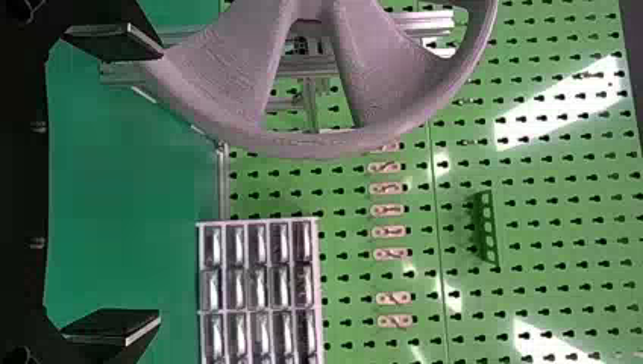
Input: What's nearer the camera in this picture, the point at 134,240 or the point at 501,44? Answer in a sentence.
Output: The point at 134,240 sits closer.
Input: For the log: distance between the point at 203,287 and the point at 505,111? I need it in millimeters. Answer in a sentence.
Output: The distance is about 772 millimetres.
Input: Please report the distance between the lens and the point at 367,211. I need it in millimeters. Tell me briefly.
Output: 762 millimetres or so.
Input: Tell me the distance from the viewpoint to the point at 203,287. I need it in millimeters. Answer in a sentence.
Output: It's 587 millimetres away.
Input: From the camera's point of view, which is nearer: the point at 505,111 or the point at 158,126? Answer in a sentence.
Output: It looks like the point at 158,126 is nearer.
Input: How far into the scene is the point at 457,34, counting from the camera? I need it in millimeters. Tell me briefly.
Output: Somewhere near 804 millimetres.
